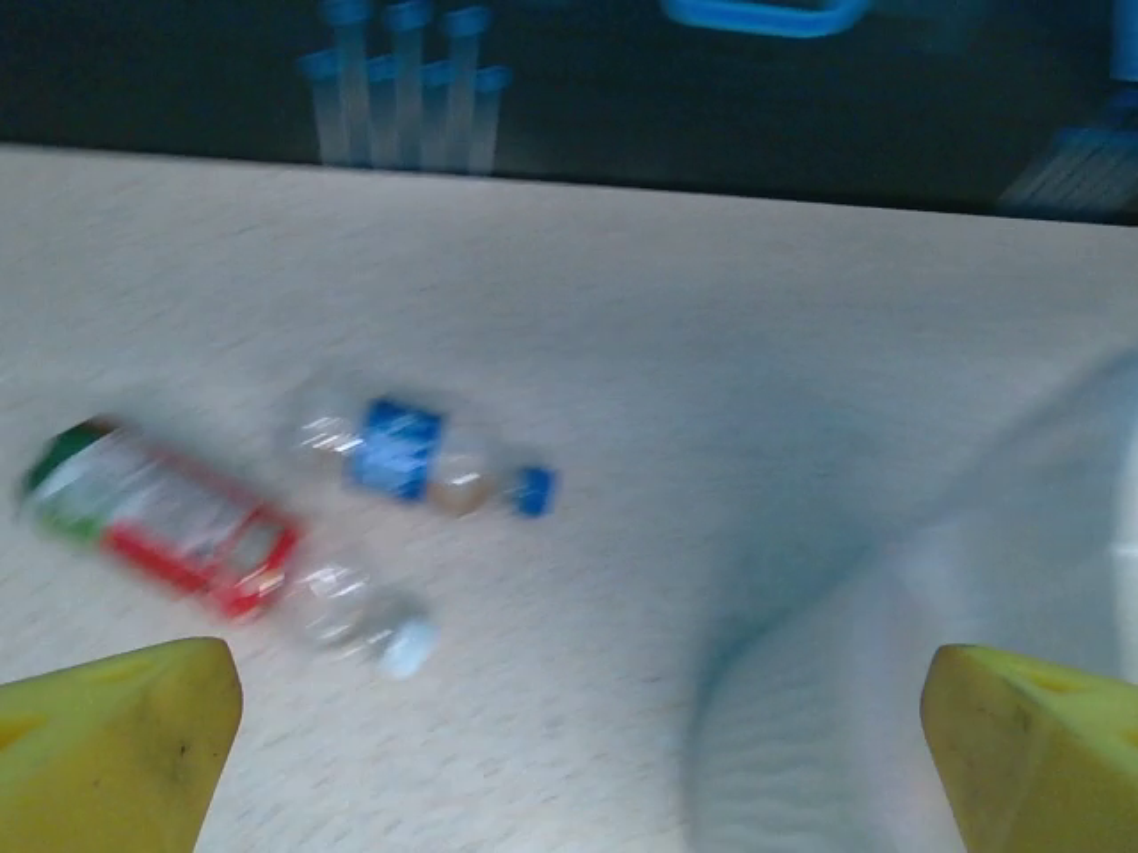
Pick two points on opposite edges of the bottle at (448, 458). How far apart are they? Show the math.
Physical size ~ 17.5 cm
Edge pixels: (289, 409), (553, 490)
Size in the image = sqrt((553 - 289)**2 + (490 - 409)**2) = 276 px
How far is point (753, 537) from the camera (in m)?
0.45
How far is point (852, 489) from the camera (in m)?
0.48
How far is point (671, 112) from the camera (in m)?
0.52
